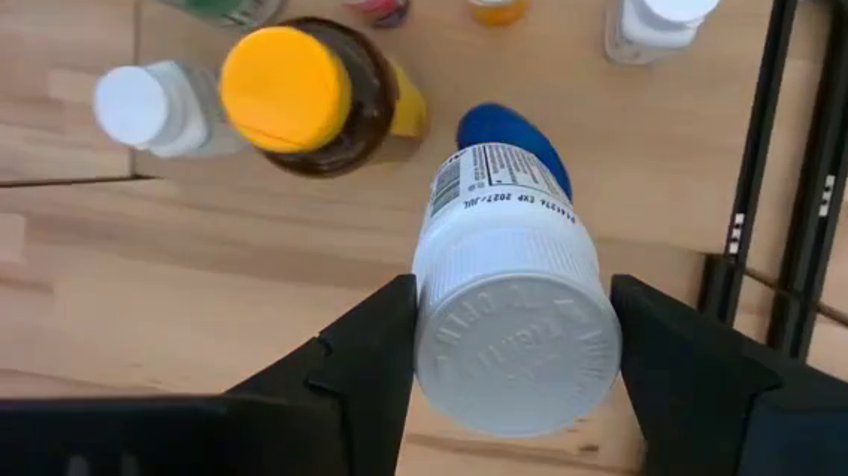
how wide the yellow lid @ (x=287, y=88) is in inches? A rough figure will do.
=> 2 inches
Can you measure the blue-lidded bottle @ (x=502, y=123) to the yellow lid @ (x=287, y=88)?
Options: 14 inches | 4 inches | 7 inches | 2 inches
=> 4 inches
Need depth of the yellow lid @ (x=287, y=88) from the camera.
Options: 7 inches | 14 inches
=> 7 inches
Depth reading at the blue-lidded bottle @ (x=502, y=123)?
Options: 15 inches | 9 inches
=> 9 inches
